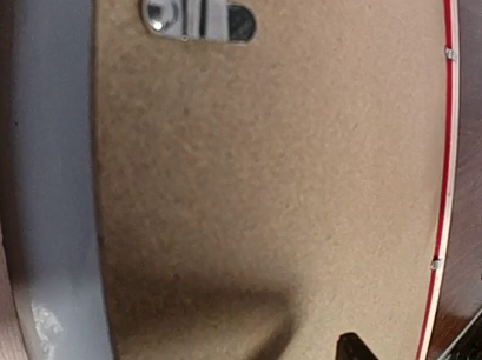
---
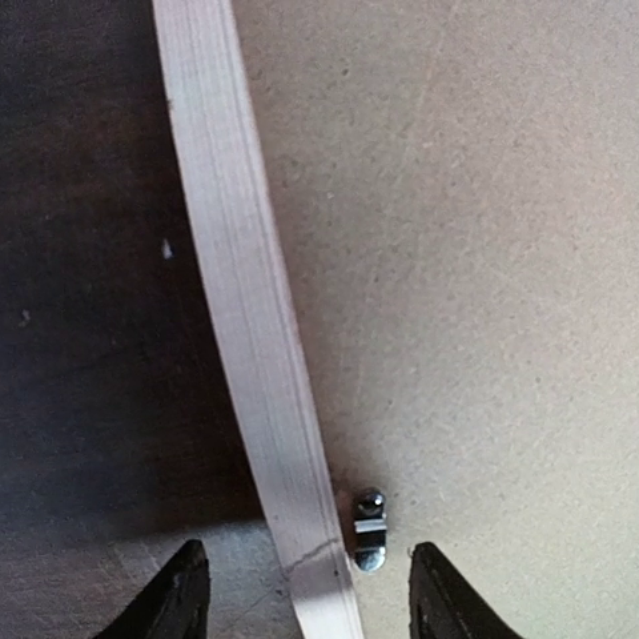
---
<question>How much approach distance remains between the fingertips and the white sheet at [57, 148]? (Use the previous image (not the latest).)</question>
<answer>4.7 cm.</answer>
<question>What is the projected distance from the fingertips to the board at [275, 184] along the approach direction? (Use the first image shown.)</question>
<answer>2.1 cm.</answer>
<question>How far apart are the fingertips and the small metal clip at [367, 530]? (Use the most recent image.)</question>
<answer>1.7 cm.</answer>
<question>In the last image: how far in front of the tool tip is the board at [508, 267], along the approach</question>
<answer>2.9 cm.</answer>
